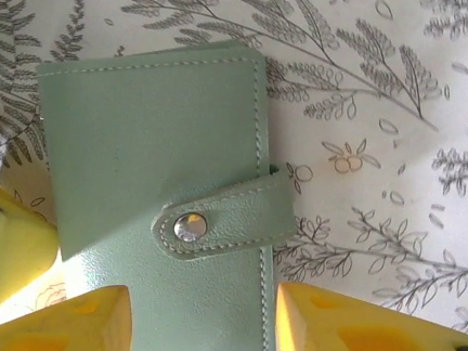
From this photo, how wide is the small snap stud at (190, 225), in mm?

10

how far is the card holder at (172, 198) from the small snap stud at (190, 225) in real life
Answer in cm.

1.1

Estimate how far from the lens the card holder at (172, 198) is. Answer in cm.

13.6

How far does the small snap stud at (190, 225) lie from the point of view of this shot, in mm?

131

